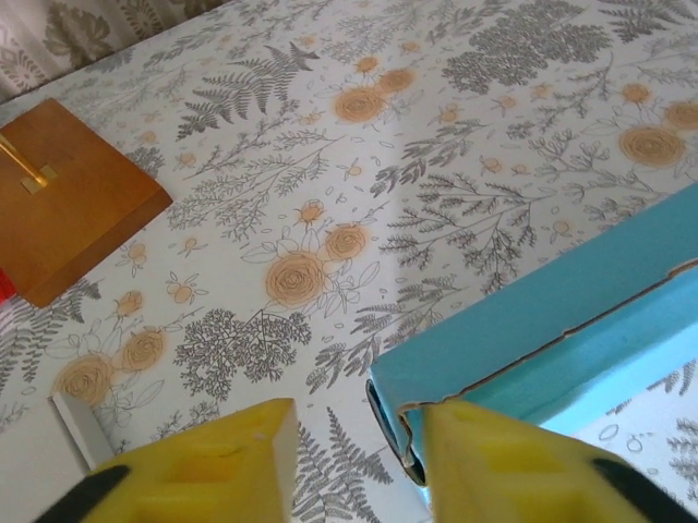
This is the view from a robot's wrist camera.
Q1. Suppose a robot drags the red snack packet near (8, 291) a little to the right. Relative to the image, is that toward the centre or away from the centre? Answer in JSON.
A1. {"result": "toward the centre"}

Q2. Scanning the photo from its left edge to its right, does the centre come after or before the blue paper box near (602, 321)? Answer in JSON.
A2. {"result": "before"}

